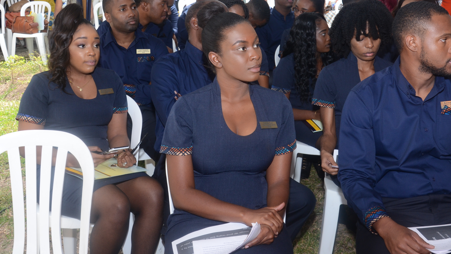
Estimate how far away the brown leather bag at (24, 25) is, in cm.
620.3
